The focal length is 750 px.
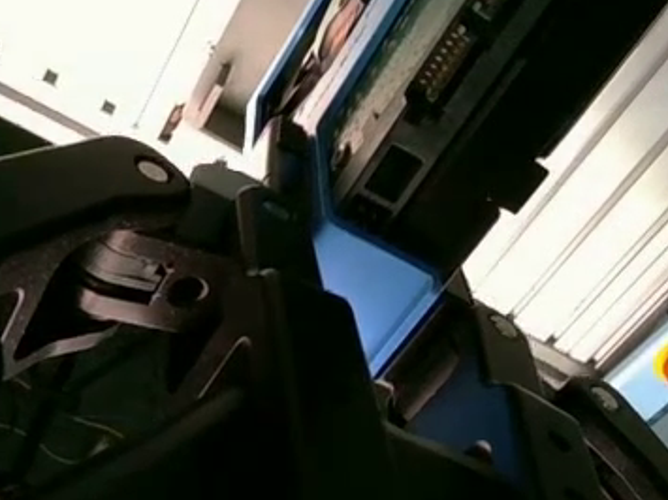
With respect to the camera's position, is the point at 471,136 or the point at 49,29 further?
the point at 49,29

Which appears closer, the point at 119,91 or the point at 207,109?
the point at 207,109

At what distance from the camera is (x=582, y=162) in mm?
500

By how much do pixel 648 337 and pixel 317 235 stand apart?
472 mm

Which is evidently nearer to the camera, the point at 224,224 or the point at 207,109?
the point at 224,224

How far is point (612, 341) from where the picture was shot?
57.0 cm

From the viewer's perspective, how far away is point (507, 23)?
12.0 cm

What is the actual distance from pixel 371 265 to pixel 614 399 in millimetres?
46

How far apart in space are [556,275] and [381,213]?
436 millimetres

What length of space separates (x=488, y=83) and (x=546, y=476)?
0.209 ft

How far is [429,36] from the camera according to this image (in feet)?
0.422

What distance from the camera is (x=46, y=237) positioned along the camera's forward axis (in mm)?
88

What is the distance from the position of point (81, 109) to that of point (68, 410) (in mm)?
1264

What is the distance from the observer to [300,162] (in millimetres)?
149

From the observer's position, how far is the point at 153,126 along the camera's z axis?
478mm

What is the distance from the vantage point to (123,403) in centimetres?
157.3

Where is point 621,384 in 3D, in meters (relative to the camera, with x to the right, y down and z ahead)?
(0.205, 0.096, 0.542)

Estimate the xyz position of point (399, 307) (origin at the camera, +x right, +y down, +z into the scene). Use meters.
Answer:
(0.012, 0.010, 0.135)

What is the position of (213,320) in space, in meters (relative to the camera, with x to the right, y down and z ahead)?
(-0.018, 0.011, 0.112)

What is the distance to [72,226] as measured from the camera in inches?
3.61

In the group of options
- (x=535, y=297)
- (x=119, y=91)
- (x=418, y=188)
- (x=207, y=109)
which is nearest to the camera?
(x=418, y=188)

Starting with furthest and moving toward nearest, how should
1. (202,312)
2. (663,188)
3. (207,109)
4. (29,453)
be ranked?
(29,453) → (663,188) → (207,109) → (202,312)

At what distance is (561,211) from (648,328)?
123 mm
